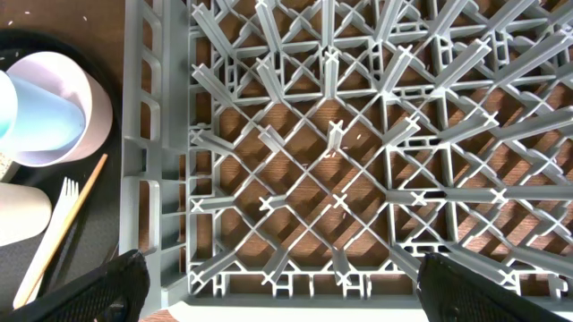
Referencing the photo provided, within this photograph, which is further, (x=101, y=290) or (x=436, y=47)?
(x=436, y=47)

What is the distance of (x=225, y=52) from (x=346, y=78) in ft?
0.42

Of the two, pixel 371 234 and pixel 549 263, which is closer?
pixel 549 263

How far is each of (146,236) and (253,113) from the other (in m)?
0.18

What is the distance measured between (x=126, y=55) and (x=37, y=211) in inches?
8.77

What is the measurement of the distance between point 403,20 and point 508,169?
0.18 m

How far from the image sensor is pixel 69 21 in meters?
0.36

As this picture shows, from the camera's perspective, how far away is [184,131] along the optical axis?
0.987 ft

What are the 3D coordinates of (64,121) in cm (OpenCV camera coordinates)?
(-22.5, -4.0, 29.4)

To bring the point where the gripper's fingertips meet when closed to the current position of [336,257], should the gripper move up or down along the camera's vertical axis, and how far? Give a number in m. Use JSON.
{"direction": "down", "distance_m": 0.052}

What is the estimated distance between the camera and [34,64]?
307 millimetres

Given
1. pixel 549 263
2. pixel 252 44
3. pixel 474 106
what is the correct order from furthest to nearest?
pixel 252 44
pixel 474 106
pixel 549 263

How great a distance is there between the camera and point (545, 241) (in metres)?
0.26

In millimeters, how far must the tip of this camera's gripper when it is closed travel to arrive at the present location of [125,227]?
170

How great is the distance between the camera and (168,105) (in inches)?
10.73

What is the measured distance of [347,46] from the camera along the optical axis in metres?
0.30

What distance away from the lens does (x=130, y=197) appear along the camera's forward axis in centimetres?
22.0

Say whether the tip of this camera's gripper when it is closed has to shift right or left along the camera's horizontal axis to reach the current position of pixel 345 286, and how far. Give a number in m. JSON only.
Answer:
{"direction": "right", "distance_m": 0.057}

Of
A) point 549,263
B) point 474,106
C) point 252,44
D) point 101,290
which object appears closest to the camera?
point 101,290

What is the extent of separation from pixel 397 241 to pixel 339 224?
56 millimetres

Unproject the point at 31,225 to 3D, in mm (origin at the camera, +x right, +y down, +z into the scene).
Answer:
(-276, 72, 315)

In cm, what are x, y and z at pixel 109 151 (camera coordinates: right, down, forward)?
(-20.1, -1.0, 33.3)

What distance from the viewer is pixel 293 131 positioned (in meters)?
0.29

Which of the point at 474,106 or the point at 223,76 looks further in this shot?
the point at 223,76

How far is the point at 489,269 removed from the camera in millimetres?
200

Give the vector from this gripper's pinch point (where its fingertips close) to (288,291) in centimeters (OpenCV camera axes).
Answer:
(0.5, 9.2, 18.6)

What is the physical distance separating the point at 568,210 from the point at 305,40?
28.8cm
